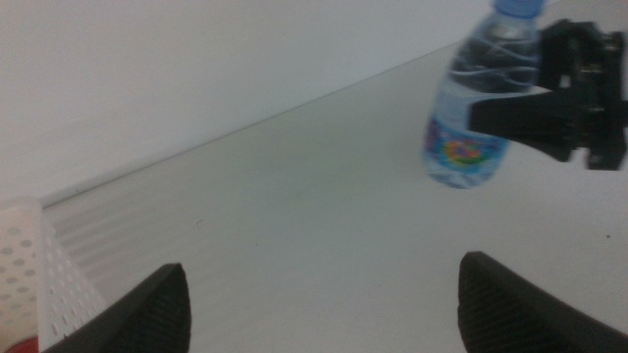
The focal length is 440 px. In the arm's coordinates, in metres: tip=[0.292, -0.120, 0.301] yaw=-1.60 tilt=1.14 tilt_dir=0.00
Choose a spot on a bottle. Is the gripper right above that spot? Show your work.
Bottle: pixel (457, 110)
Going straight down, the gripper lands: below the picture
Offset right in the picture ~ 0.097 m
Offset up in the picture ~ 0.204 m
Picture right, in the arm's axes = (cos(yaw), sin(yaw)) = (cos(-1.60), sin(-1.60)) = (-0.029, -1.000)
Picture up, in the arm's axes = (-sin(yaw), cos(yaw)) = (1.000, -0.029)
Move = offset right * picture right + offset up * picture up = 0.097 * (-0.029, -1.000) + 0.204 * (1.000, -0.029) = (0.201, -0.103) m
Target = tip + move = (0.292, -0.120) + (0.201, -0.103) = (0.493, -0.223) m
Distance to move = sqrt(0.201**2 + (-0.103)**2) = 0.226 m
Lined up (within 0.02 m)? 0.226 >= 0.02, so no
